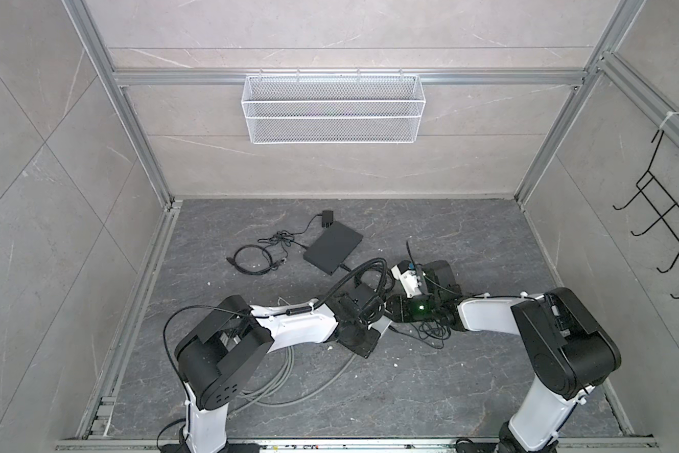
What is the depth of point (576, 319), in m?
0.519
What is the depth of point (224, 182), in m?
1.225
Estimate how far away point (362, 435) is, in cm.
78.8
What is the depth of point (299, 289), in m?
1.020
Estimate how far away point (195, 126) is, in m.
1.065
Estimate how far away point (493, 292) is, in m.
1.011
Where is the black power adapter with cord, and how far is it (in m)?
(327, 217), 1.172 m
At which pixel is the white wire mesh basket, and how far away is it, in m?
(366, 111), 0.909 m
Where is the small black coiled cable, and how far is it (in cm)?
(232, 259), 106.6 cm
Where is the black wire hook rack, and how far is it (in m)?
(649, 185), 0.776 m
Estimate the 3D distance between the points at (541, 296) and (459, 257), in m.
0.529
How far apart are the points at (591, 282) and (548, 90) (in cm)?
52.1
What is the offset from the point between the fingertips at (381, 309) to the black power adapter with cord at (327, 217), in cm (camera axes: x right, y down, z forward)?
-13.9, -24.5, 21.4
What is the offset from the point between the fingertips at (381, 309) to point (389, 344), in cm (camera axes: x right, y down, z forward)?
1.2, 7.9, -3.8
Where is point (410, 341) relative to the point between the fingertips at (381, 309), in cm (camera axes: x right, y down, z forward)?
6.4, 7.0, -3.9
